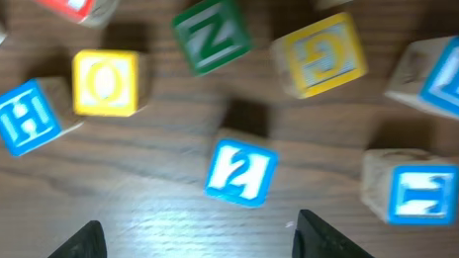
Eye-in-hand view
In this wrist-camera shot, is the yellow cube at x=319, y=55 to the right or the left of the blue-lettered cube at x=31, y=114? right
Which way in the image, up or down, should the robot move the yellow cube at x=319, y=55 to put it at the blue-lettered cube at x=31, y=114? down
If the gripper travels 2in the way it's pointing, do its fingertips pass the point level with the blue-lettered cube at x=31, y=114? no
